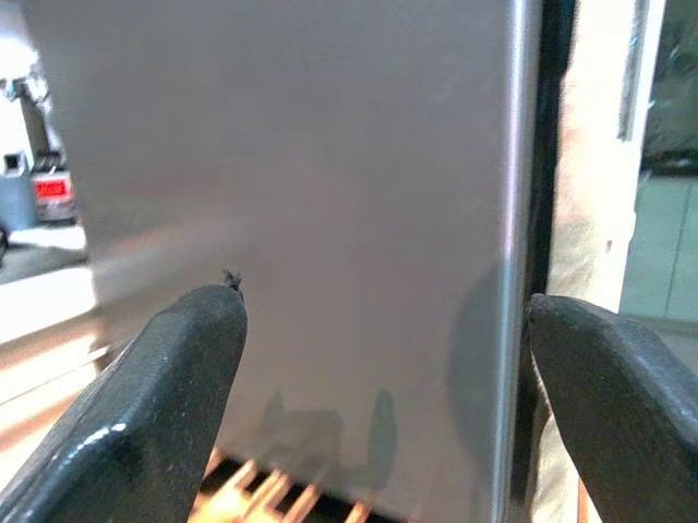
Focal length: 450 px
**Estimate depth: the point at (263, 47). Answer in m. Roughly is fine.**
0.26 m

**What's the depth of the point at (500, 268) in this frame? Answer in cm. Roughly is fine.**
24 cm

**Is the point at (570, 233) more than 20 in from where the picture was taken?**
no

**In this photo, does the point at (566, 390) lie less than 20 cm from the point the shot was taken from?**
yes

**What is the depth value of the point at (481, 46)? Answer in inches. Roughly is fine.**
8 in

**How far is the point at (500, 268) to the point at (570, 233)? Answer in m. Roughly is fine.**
0.04 m

